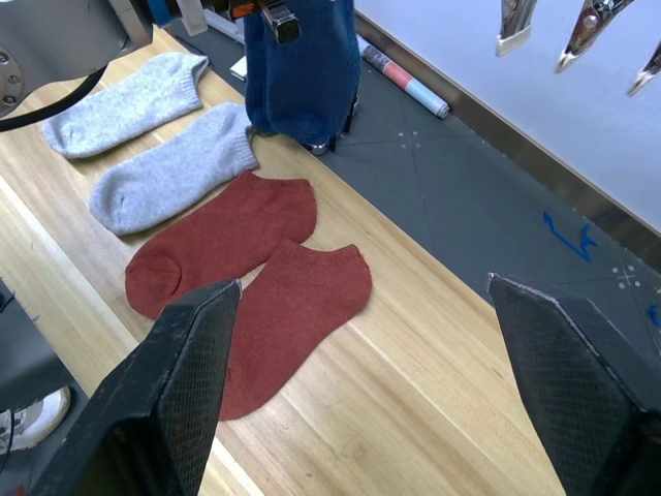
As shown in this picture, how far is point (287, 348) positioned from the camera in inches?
13.45

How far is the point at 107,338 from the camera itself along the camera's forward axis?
0.343 meters

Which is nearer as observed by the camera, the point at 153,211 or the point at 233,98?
the point at 153,211

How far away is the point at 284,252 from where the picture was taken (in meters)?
0.373

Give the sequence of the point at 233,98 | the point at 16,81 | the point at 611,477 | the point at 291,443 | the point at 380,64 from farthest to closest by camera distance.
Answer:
the point at 380,64
the point at 233,98
the point at 291,443
the point at 16,81
the point at 611,477

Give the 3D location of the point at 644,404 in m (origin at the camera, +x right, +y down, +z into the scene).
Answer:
(0.044, 0.022, 0.056)

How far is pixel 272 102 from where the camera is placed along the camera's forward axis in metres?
0.376

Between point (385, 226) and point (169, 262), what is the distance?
205mm

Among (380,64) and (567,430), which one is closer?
(567,430)

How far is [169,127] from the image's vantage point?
16.79 inches

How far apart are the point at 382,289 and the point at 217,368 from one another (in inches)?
11.58

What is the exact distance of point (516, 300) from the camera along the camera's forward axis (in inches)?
3.63

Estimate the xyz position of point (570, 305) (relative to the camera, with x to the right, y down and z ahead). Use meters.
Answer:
(0.045, 0.011, 0.075)

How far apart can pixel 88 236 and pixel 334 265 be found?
0.234 meters

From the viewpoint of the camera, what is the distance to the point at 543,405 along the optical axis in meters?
0.079

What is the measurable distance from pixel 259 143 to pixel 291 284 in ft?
0.532

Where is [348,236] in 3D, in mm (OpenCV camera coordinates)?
(16, -10, 390)

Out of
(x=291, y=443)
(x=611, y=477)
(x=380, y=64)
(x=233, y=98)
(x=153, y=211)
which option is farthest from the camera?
(x=380, y=64)

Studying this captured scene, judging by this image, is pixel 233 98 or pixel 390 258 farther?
pixel 233 98

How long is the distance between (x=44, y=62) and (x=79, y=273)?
0.742 feet

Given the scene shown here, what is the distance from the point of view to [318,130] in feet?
1.366

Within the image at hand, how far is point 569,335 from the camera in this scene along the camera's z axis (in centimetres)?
7.0

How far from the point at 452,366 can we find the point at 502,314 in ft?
0.871
